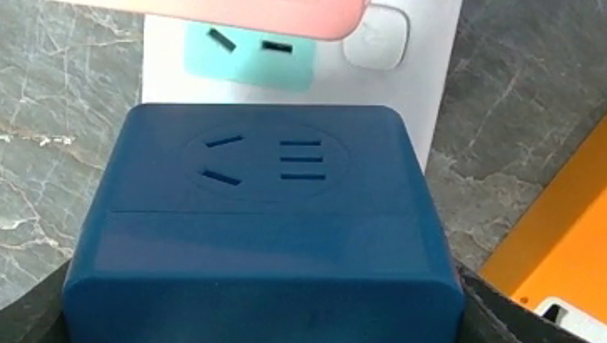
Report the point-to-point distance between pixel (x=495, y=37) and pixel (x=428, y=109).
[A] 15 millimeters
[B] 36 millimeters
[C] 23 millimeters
B
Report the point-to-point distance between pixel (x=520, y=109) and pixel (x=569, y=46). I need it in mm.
22 millimeters.
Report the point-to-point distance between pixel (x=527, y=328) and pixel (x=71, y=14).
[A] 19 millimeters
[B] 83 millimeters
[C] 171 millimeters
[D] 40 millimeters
C
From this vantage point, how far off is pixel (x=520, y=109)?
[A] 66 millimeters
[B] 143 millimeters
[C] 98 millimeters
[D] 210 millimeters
D
